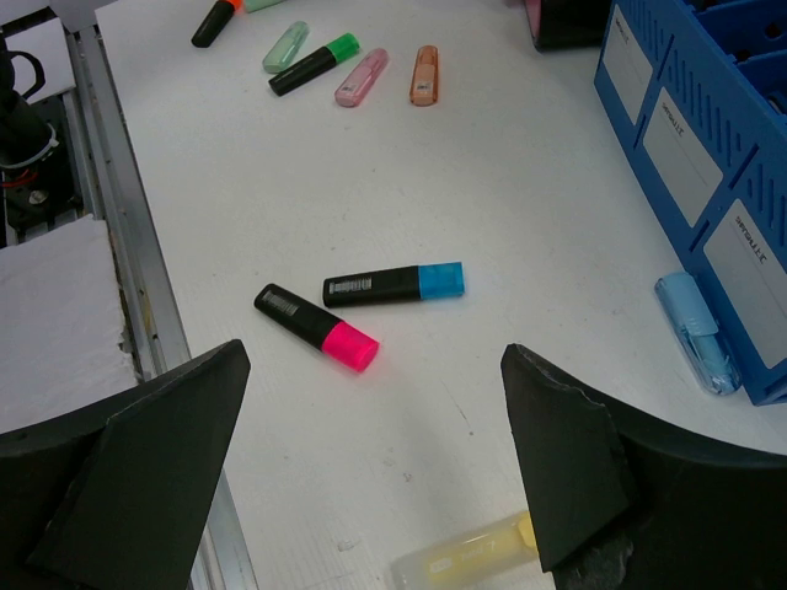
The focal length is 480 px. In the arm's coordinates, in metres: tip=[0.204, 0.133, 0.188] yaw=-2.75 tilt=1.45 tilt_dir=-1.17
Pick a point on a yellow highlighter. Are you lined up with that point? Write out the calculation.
Yellow highlighter: pixel (474, 556)
Going straight down, the gripper lands at: (417, 479)
Offset right in the picture ≈ 0.031 m
Offset up in the picture ≈ -0.044 m
Picture right, in the arm's axes = (cos(yaw), sin(yaw)) = (cos(-2.75), sin(-2.75)) = (-0.924, -0.382)
Picture up, in the arm's axes = (-sin(yaw), cos(yaw)) = (0.382, -0.924)
Move = offset right × picture right + offset up × picture up = 0.031 × (-0.924, -0.382) + (-0.044) × (0.382, -0.924) = (-0.045, 0.029) m
Target = tip + move = (0.204, 0.133) + (-0.045, 0.029) = (0.159, 0.162) m
Length of the move = √((-0.045)² + 0.029²) = 0.054 m
Lined up (within 0.02 m)? 0.054 ≥ 0.02, so no
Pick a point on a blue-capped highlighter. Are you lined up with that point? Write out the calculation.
Blue-capped highlighter: pixel (695, 326)
Going straight down, the gripper lands at: (417, 479)
Offset right in the picture ≈ 0.182 m
Offset up in the picture ≈ 0.085 m
Picture right, in the arm's axes = (cos(yaw), sin(yaw)) = (cos(-2.75), sin(-2.75)) = (-0.924, -0.382)
Picture up, in the arm's axes = (-sin(yaw), cos(yaw)) = (0.382, -0.924)
Move = offset right × picture right + offset up × picture up = 0.182 × (-0.924, -0.382) + 0.085 × (0.382, -0.924) = (-0.136, -0.148) m
Target = tip + move = (0.204, 0.133) + (-0.136, -0.148) = (0.068, -0.015) m
Length of the move = √((-0.136)² + (-0.148)²) = 0.201 m
Lined up (within 0.02 m)? 0.201 ≥ 0.02, so no
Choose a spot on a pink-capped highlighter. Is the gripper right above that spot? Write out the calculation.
Pink-capped highlighter: pixel (353, 89)
Going straight down, the gripper lands at: (417, 479)
Offset right in the picture ≈ -0.053 m
Offset up in the picture ≈ 0.368 m
Picture right, in the arm's axes = (cos(yaw), sin(yaw)) = (cos(-2.75), sin(-2.75)) = (-0.924, -0.382)
Picture up, in the arm's axes = (-sin(yaw), cos(yaw)) = (0.382, -0.924)
Move = offset right × picture right + offset up × picture up = -0.053 × (-0.924, -0.382) + 0.368 × (0.382, -0.924) = (0.190, -0.320) m
Target = tip + move = (0.204, 0.133) + (0.190, -0.320) = (0.394, -0.187) m
Length of the move = √(0.190² + (-0.320)²) = 0.372 m
Lined up (within 0.02 m)? 0.372 ≥ 0.02, so no
